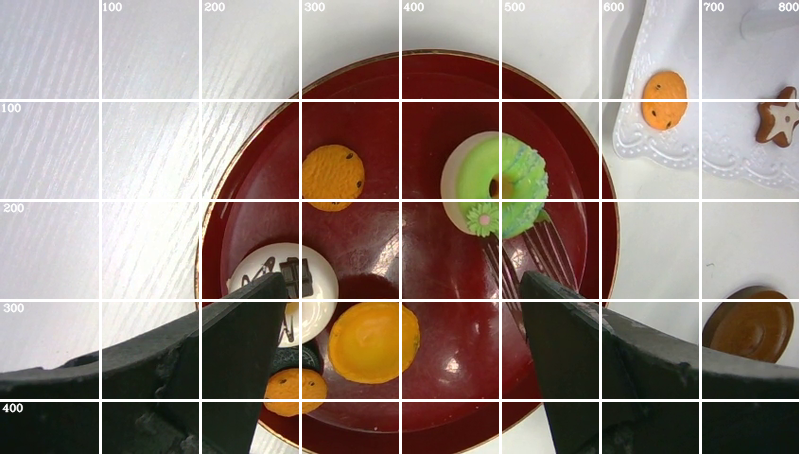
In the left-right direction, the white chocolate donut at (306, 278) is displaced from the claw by 59mm left.
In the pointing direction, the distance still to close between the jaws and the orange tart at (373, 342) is 35mm.
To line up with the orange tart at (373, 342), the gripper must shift left.
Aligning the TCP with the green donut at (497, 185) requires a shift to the right.
